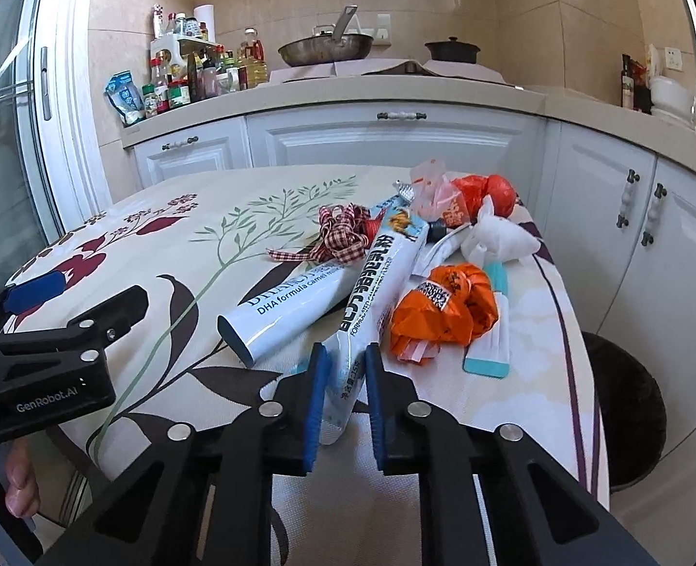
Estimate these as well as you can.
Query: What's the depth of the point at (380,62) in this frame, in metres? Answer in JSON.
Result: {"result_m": 0.618}
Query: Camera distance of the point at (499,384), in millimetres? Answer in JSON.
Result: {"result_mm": 125}
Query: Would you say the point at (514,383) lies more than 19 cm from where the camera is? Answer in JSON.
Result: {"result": false}
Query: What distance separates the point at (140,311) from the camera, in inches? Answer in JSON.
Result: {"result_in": 4.9}
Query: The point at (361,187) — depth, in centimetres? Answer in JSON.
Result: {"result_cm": 38.2}
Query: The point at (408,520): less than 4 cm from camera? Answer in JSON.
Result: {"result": false}
